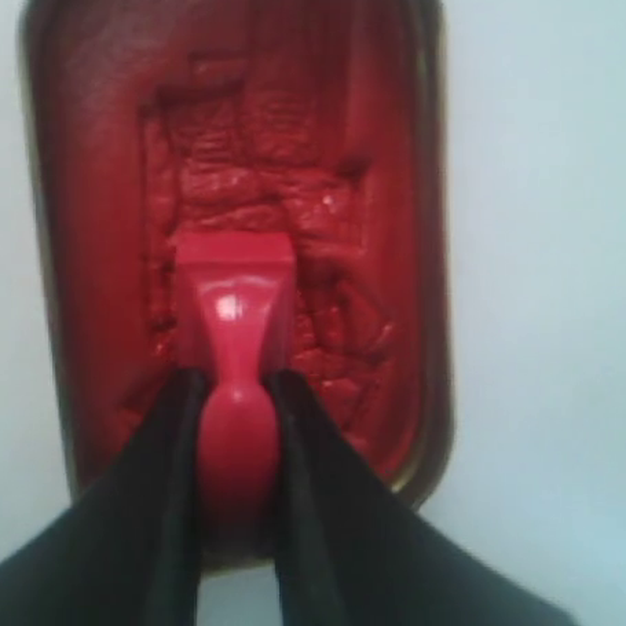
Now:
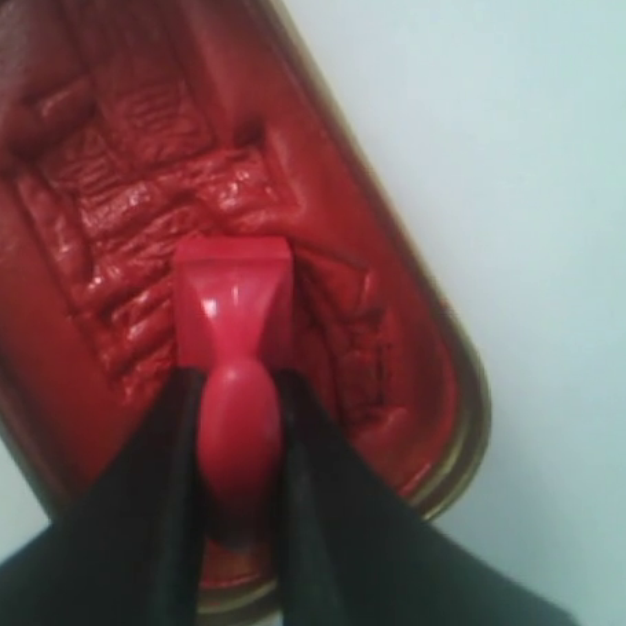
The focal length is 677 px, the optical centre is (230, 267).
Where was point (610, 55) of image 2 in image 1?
[597, 190]
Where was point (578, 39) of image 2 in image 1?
[582, 169]
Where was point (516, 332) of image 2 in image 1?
[464, 365]
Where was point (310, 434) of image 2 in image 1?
on the gripper
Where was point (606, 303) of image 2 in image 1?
[530, 366]
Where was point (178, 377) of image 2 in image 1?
on the gripper
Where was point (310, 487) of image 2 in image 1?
on the gripper
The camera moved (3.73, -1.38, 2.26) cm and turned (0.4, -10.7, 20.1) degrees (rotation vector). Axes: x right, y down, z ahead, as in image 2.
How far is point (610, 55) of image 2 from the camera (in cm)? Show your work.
Same point in image 1: (597, 190)
Lens distortion: small
With the camera's turn undone = (597, 190) rotated by (-0.4, 10.7, -20.1) degrees = (720, 25)
Parallax in x = 720 - 610 = 110 px
Pixels from centre = 720 - 230 = 490 px
Depth = (focal length * move right - pixels from centre * move ahead) / parallax = (677 * 3.73 - 490 * 2.26) / 110 = (2525.21 - 1107.4) / 110 = 1417.81 / 110 = 12.9 cm
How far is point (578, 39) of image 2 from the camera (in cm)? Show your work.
Same point in image 1: (582, 169)
Lens distortion: small
With the camera's turn undone = (582, 169) rotated by (-0.4, 10.7, -20.1) degrees = (694, 10)
Parallax in x = 694 - 578 = 116 px
Pixels from centre = 694 - 230 = 464 px
Depth = (focal length * move right - pixels from centre * move ahead) / parallax = (677 * 3.73 - 464 * 2.26) / 116 = (2525.21 - 1048.64) / 116 = 1476.57 / 116 = 12.7 cm
